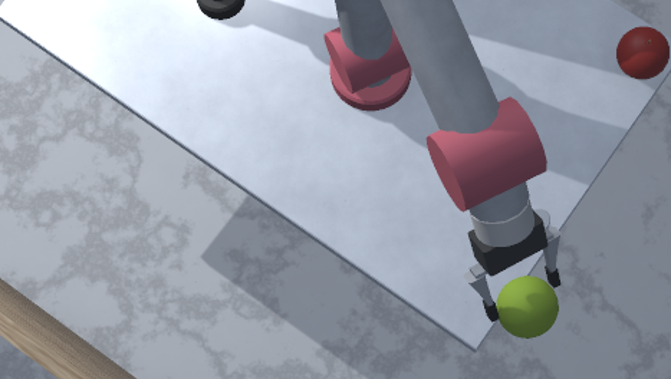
deeper of the spot at column 502, row 198 and the spot at column 242, row 2 = The spot at column 242, row 2.
sensor-to-spot at column 539, row 305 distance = 135 cm.
the spot at column 180, row 295 depth value = 234 cm.
